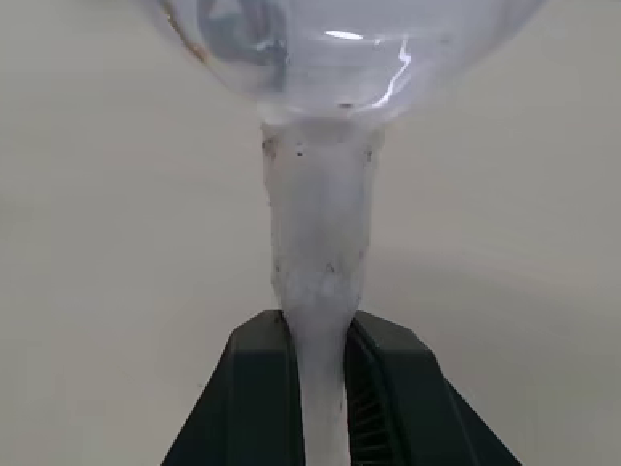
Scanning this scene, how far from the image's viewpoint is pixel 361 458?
0.252 feet

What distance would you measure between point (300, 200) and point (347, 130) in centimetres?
1.0

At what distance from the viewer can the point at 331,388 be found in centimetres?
9.3

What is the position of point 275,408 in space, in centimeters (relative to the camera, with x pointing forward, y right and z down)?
(6.8, -0.4, 1.9)

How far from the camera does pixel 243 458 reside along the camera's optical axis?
0.200ft

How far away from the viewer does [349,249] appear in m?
0.087

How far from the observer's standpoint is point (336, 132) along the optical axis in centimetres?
8.2

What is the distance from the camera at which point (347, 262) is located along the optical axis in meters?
0.087

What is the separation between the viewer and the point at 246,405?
0.067m

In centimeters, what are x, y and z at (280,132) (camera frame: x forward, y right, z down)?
(8.2, -0.4, -1.3)

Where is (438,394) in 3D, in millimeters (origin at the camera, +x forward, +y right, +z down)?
(72, 14, 18)

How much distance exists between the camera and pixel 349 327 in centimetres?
9.0

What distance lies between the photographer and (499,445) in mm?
67

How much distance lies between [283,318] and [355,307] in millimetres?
11
